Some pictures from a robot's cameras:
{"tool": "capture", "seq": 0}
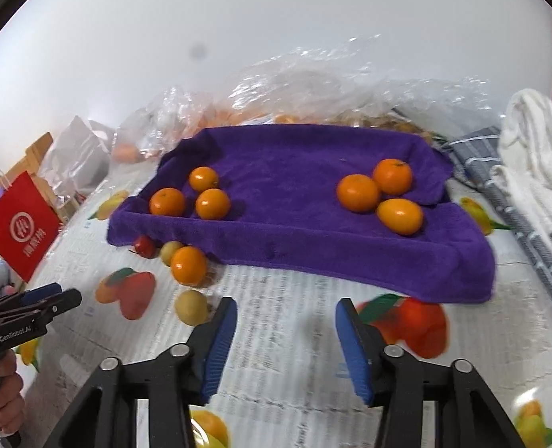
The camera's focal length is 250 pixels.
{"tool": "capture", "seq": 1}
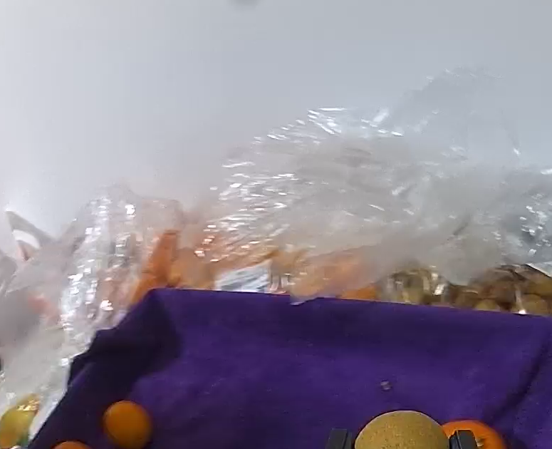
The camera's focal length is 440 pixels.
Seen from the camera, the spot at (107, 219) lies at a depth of 41.3 cm.
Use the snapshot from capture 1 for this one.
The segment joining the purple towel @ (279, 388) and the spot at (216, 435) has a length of 5.2 cm.
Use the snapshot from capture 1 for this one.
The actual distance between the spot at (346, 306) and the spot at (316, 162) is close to 12.0 cm.
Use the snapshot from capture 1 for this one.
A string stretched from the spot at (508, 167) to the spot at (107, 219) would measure 35.2 cm.
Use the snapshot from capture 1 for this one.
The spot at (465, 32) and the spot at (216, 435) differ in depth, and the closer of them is the spot at (216, 435).
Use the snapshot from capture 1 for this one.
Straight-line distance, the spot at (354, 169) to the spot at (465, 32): 13.7 cm.
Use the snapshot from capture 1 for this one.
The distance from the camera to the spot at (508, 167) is 24.7 cm.
